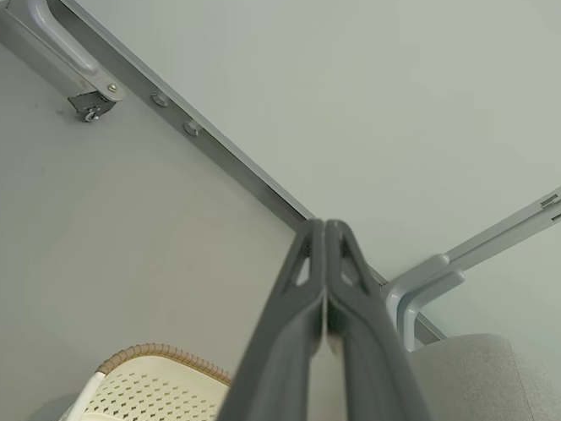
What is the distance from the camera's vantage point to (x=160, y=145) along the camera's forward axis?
831 millimetres

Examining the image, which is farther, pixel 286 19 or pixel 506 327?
pixel 506 327

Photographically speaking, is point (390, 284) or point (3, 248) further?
point (390, 284)

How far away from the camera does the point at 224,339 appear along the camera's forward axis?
0.687 m

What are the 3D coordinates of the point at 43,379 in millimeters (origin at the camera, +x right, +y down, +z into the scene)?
(-272, 195, 491)

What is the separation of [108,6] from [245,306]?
588 mm

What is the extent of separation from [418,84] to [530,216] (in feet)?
1.253

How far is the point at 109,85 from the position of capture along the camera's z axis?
70.7 cm

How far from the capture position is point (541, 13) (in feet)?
2.021

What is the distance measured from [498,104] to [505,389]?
1.564 ft

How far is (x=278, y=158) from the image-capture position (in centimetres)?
86.2

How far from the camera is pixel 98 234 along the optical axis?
0.639m

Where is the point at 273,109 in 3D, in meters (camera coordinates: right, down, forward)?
(-0.011, -0.195, 0.802)

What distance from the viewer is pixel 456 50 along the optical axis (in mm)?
674

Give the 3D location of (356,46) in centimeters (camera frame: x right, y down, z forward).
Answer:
(13.2, -28.3, 70.5)

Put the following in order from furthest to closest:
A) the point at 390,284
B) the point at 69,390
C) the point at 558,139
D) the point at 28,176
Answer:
the point at 390,284 → the point at 558,139 → the point at 28,176 → the point at 69,390

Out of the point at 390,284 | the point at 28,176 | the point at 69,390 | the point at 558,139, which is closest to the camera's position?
the point at 69,390

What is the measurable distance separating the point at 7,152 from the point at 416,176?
0.701 meters

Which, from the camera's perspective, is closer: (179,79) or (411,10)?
(411,10)

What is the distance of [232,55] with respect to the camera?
75.7 centimetres

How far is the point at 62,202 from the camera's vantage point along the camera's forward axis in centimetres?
62.8

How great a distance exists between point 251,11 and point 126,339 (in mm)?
556

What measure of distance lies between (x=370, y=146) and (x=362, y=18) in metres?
0.237
